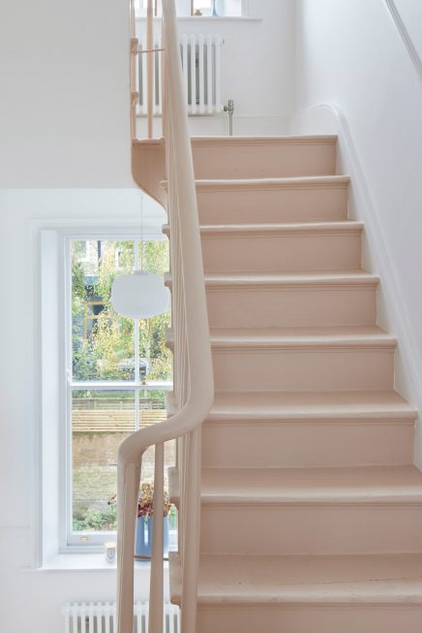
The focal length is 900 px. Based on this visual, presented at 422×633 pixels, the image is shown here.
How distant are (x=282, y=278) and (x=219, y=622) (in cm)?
125

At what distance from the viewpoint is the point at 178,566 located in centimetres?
226

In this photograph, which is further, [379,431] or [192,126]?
[192,126]

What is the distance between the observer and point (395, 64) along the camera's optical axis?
2966 mm

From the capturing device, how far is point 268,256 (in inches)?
132

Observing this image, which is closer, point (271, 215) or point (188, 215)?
point (188, 215)

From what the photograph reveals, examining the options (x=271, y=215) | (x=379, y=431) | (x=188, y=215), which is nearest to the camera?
(x=188, y=215)

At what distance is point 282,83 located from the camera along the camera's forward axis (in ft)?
17.0

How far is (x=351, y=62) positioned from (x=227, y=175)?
69cm

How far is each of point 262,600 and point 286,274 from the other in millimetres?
1352

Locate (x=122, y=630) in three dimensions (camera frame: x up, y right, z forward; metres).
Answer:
(-0.60, -0.17, 1.79)

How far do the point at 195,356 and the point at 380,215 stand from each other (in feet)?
5.34

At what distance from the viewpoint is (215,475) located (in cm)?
261

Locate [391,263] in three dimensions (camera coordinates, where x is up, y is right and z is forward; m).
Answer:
(0.18, 0.60, 3.03)

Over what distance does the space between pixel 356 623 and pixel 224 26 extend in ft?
12.4

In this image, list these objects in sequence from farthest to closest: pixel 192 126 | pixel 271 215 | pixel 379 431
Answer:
pixel 192 126 > pixel 271 215 > pixel 379 431

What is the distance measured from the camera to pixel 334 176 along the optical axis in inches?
142

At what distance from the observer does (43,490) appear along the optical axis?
578 cm

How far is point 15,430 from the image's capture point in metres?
5.73

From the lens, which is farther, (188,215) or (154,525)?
(188,215)

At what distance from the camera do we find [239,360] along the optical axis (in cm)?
290

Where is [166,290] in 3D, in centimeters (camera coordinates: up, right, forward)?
(15, -25, 506)

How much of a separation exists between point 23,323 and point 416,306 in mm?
3432
